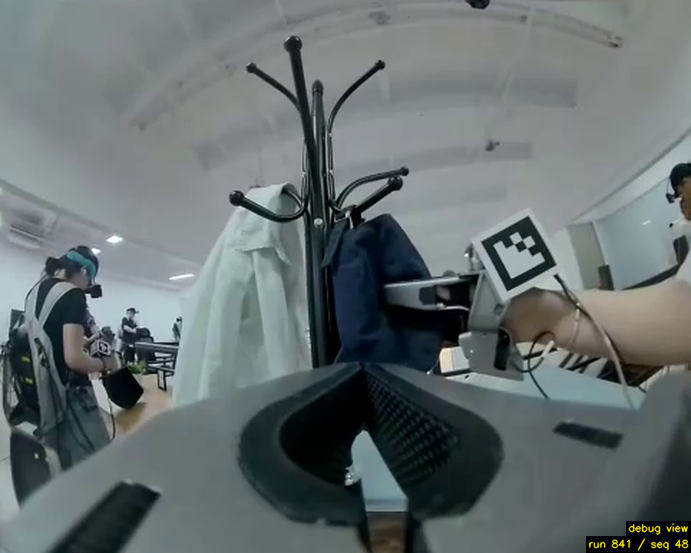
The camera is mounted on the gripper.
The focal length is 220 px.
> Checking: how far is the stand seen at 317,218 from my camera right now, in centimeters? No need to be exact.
32 cm
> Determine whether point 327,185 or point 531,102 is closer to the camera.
point 327,185
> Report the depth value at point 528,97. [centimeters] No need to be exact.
178 cm
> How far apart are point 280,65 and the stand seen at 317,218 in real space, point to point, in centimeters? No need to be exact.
244 cm
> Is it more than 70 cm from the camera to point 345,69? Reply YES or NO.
YES
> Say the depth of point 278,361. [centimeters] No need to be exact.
34 cm
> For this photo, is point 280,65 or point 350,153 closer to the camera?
point 280,65
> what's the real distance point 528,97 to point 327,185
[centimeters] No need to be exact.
368 cm
